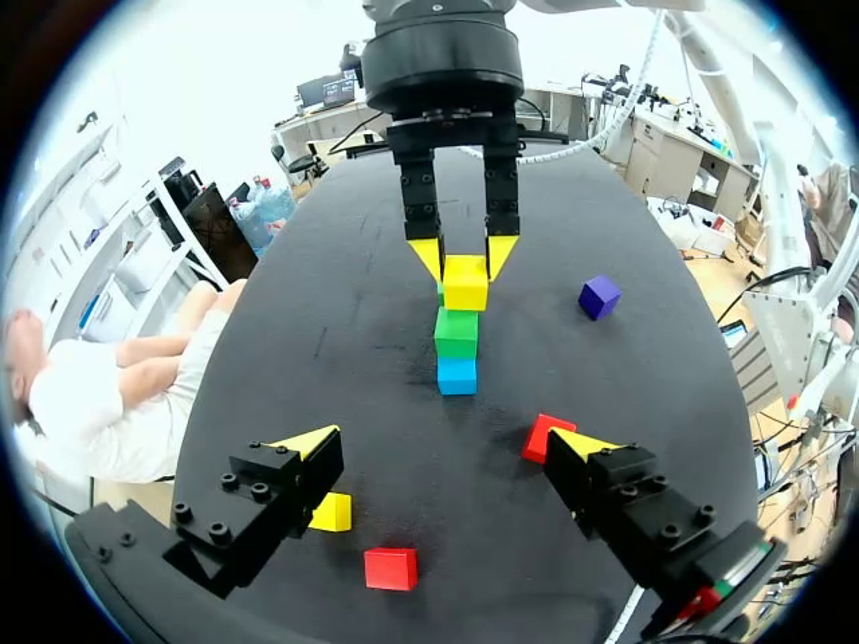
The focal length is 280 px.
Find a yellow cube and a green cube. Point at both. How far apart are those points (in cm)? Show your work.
Yellow cube: pixel (466, 281), depth: about 19.0 cm
Green cube: pixel (454, 325), depth: about 20.7 cm
Difference across the image: about 3.1 cm
Depth difference = 20.7 - 19.0 = 1.7 cm
Straight-line distance = sqrt(difference across the image^2 + depth difference^2) = sqrt(3.1^2 + 1.7^2) = 3.5 cm
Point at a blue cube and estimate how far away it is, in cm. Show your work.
Position in the image: (458, 372)
Edge pixels: (438, 376), (475, 376)
Apparent size = 475 - 438 = 37 px
True size: about 2.9 cm
Distance from the camera = focal length * true size / apparent size = 280 * 2.9 / 37 = 21.9 cm
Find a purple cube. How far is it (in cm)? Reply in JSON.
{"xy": [600, 294], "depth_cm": 24.7}
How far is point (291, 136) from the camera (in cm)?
209.2
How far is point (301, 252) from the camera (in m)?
0.389
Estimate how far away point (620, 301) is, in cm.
27.8
